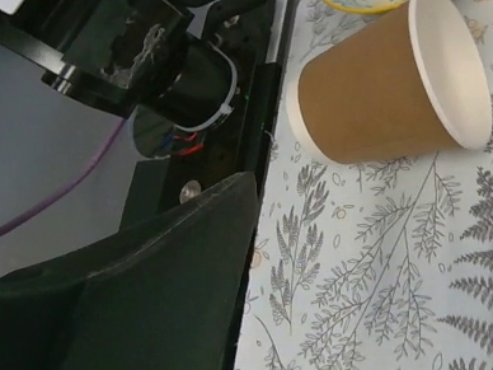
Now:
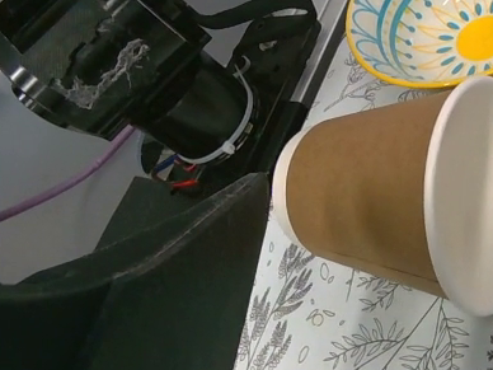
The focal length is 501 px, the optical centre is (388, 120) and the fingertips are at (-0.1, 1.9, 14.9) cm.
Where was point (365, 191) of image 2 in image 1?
[371, 89]
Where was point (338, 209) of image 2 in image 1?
[352, 111]
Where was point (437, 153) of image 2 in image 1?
[416, 38]
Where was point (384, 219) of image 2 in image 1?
[391, 104]
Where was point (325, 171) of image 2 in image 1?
[332, 88]
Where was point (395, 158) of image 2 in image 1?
[386, 55]
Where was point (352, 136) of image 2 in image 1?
[344, 57]
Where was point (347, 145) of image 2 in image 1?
[343, 64]
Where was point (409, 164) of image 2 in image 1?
[399, 55]
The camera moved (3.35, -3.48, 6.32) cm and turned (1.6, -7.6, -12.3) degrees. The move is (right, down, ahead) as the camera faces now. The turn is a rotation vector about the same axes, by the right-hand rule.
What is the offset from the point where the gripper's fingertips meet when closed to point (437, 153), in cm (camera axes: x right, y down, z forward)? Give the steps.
Same point in image 1: (416, 38)
Lens distortion: small
Without the rotation = (416, 38) rotated by (-1.6, 7.6, 12.3) degrees = (499, 66)
Shift in y = 66 − 153 = -87 px
Pixels from centre = 66 − 120 = -54 px
Depth = (focal length × move down − pixels from centre × move ahead) / shift = (501 × (-3.48) − (-54) × 6.32) / (-87) = (-1743.48 − (-341.28)) / (-87) = -1402.2 / (-87) = 16.1 cm
Right of the camera = (x − centre x) × depth / focal length = (437 − 388) × 16.1 / 501 = 1.6 cm
Down from the camera = (y − centre y) × depth / focal length = (153 − 120) × 16.1 / 501 = 1.1 cm
From the fingertips = (right, down, depth) − fingertips = (1.6, 1.1, 16.1) − (-0.1, 1.9, 14.9) = (1.7, -0.8, 1.2) cm
Between the fingers? maybe
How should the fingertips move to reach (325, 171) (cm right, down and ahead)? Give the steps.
Same point in image 1: (332, 88)
Lens distortion: small
Without the rotation = (332, 88) rotated by (-1.6, 7.6, 12.3) degrees = (405, 98)
Shift in x = 405 − 325 = 80 px
Pixels from centre = 405 − 388 = 17 px
Depth = (focal length × move right − pixels from centre × move ahead) / shift = (501 × 3.35 − 17 × 6.32) / 80 = (1678.35 − 107.44) / 80 = 1570.91 / 80 = 19.6 cm
Right of the camera = (x − centre x) × depth / focal length = (325 − 388) × 19.6 / 501 = -2.5 cm
Down from the camera = (y − centre y) × depth / focal length = (171 − 120) × 19.6 / 501 = 2.0 cm
From the fingertips = (right, down, depth) − fingertips = (-2.5, 2.0, 19.6) − (-0.1, 1.9, 14.9) = (-2.4, 0.1, 4.7) cm
Between the fingers? no
